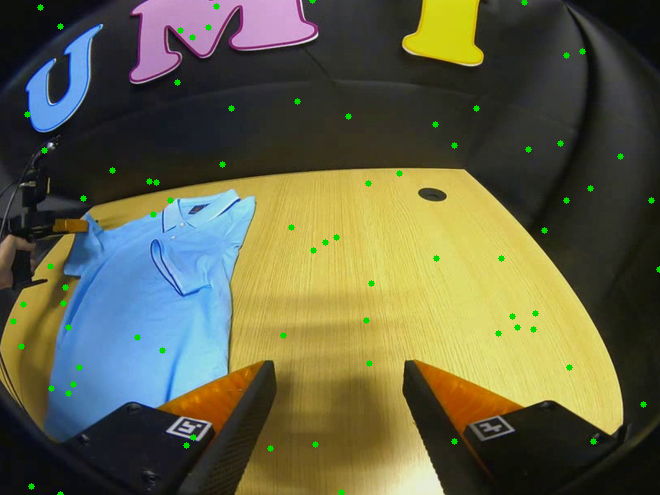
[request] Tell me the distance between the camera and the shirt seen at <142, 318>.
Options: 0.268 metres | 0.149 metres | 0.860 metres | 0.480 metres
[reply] 0.268 metres
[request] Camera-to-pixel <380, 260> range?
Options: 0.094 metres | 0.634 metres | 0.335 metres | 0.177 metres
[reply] 0.335 metres
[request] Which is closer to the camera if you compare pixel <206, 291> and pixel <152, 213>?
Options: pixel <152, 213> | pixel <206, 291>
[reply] pixel <206, 291>
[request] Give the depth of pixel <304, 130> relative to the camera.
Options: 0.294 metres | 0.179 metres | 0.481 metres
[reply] 0.481 metres
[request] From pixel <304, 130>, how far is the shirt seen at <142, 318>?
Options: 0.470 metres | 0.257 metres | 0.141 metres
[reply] 0.470 metres
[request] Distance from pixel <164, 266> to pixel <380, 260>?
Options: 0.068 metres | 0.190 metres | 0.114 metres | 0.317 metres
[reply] 0.317 metres
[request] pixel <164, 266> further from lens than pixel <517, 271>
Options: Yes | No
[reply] Yes
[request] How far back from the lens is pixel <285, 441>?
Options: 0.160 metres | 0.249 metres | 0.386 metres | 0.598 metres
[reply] 0.160 metres
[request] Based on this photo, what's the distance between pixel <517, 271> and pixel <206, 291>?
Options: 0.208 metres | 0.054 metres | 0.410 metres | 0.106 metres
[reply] 0.410 metres
